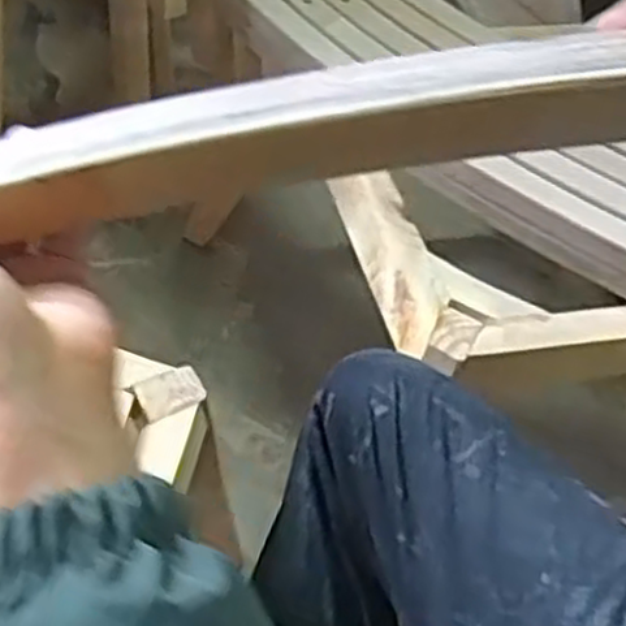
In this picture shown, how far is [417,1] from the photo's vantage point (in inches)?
41.12

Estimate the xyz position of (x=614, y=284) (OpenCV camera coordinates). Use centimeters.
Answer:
(26.3, -3.0, 88.7)

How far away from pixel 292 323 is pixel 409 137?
3.013 feet

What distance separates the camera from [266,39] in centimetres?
99.3

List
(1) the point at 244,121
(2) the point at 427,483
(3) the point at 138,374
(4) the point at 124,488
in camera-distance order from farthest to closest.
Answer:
(3) the point at 138,374, (2) the point at 427,483, (1) the point at 244,121, (4) the point at 124,488

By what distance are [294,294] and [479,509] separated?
67.2cm

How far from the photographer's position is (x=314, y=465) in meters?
0.727

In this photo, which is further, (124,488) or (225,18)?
(225,18)

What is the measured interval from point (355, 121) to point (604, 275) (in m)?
0.597

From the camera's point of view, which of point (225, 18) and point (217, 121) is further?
point (225, 18)

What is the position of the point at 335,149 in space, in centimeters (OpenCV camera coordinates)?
(0.8, -6.1, 34.8)

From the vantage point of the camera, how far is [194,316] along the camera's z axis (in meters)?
1.232

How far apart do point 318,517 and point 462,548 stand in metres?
0.148

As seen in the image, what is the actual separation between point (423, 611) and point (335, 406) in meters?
0.148

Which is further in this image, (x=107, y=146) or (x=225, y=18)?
(x=225, y=18)

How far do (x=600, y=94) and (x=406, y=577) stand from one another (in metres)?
0.385

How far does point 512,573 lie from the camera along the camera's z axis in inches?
23.23

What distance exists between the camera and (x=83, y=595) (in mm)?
273

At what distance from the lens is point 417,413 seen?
26.47 inches

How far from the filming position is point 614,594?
577 mm

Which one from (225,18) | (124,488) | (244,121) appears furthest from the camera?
(225,18)

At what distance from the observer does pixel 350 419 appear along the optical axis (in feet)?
2.273

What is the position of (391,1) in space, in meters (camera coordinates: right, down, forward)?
(0.088, -0.348, 1.037)
